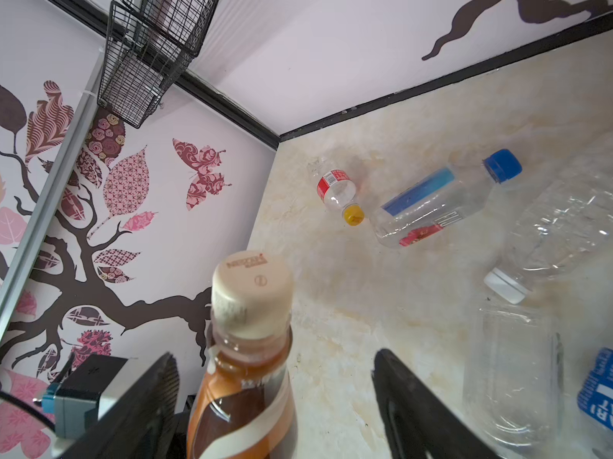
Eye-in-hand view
Q: Is the brown bottle left or right of the robot hand? Answer in a sentence.
A: The brown bottle lies to the gripper's left.
Q: In the wrist camera's image, what's the vertical gap between the brown bottle and the gripper's pointing direction (centimeters)? Answer in a sentence.
A: In the eye-in-hand camera, the up/down gap between the gripper's aim and the brown bottle is 3.4 centimeters down.
